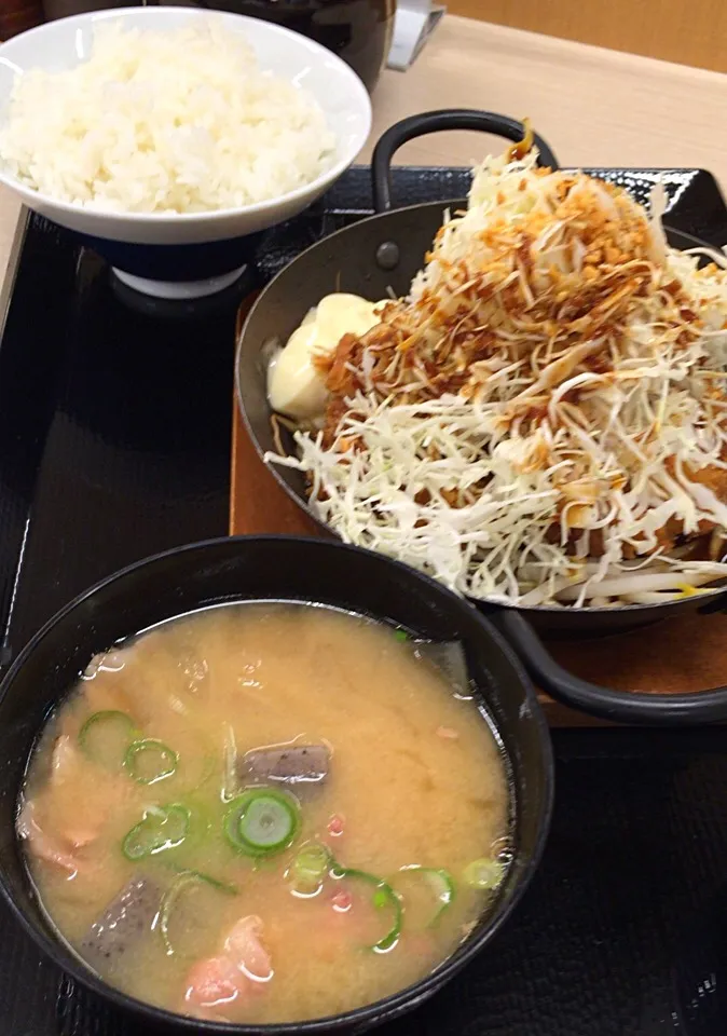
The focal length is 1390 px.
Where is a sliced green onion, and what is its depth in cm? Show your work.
Location: (378, 901)
Endpoints: (337, 863), (398, 940)
Size in pixels = √((398 - 337)² + (940 - 863)²) = 98 px
True size ≈ 2.3 cm
Depth = focal length × true size / size in pixels = 1390 × 2.3 / 98 = 32.6 cm
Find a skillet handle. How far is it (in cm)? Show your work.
Location: (440, 125)
Endpoints: (371, 160), (520, 123)
Size in pixels = √((520 - 371)² + (160 - 123)²) = 154 px
True size ≈ 5.4 cm
Depth = focal length × true size / size in pixels = 1390 × 5.4 / 154 = 48.7 cm
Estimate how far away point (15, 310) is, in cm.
49.5
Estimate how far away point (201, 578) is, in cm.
36.2
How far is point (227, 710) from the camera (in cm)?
34.9
